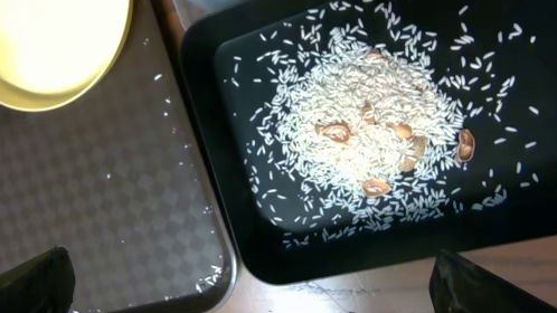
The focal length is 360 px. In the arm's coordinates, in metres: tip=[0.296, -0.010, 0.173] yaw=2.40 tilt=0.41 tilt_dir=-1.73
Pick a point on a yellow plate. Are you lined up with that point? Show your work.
Yellow plate: at (35, 2)
Going straight down, the gripper lands at: (306, 175)
Offset right in the image ≈ -0.231 m
Offset up in the image ≈ 0.141 m
Image right, in the arm's axes = (cos(yaw), sin(yaw)) = (cos(2.40), sin(2.40)) = (-0.737, 0.675)
Image up, in the arm's axes = (-sin(yaw), cos(yaw)) = (-0.675, -0.737)
Move = offset right * image right + offset up * image up = -0.231 * (-0.737, 0.675) + 0.141 * (-0.675, -0.737) = (0.075, -0.260) m
Goal = tip + move = (0.296, -0.010) + (0.075, -0.260) = (0.371, -0.270) m
Distance to move = sqrt(0.075^2 + (-0.260)^2) = 0.271 m
Lined up (within 0.02 m)? 0.271 >= 0.02, so no
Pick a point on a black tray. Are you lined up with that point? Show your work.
Black tray: at (553, 0)
Going straight down, the gripper lands at: (306, 175)
Offset right in the image ≈ 0.148 m
Offset up in the image ≈ 0.115 m
Image right, in the arm's axes = (cos(yaw), sin(yaw)) = (cos(2.40), sin(2.40)) = (-0.737, 0.675)
Image up, in the arm's axes = (-sin(yaw), cos(yaw)) = (-0.675, -0.737)
Move = offset right * image right + offset up * image up = 0.148 * (-0.737, 0.675) + 0.115 * (-0.675, -0.737) = (-0.187, 0.015) m
Goal = tip + move = (0.296, -0.010) + (-0.187, 0.015) = (0.109, 0.005) m
Distance to move = sqrt((-0.187)^2 + 0.015^2) = 0.188 m
Lined up (within 0.02 m)? 0.188 >= 0.02, so no
